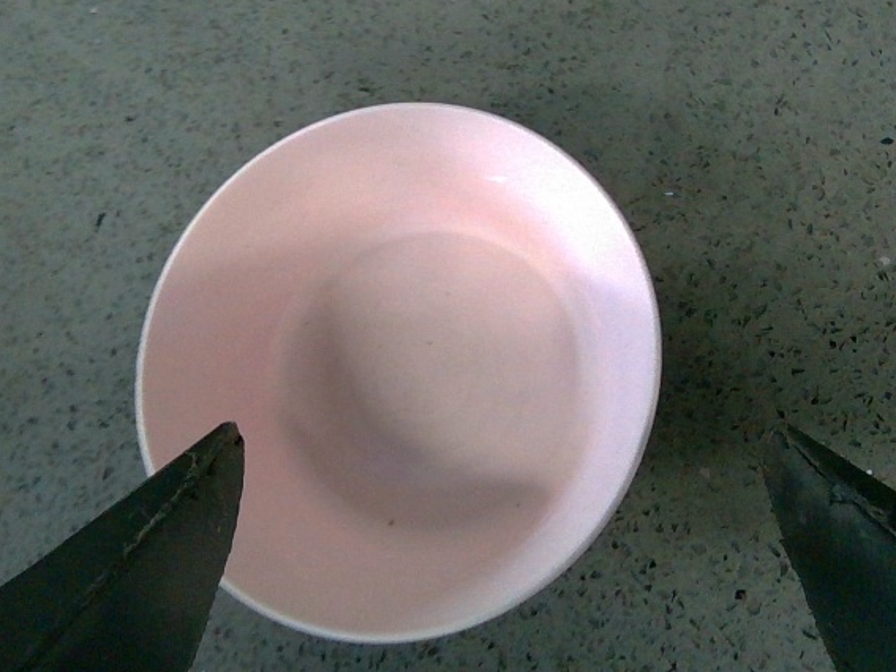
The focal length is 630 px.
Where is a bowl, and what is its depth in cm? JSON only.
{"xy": [406, 372], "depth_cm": 17.5}
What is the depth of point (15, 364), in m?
0.198
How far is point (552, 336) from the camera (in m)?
0.170
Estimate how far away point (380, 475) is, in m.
0.167
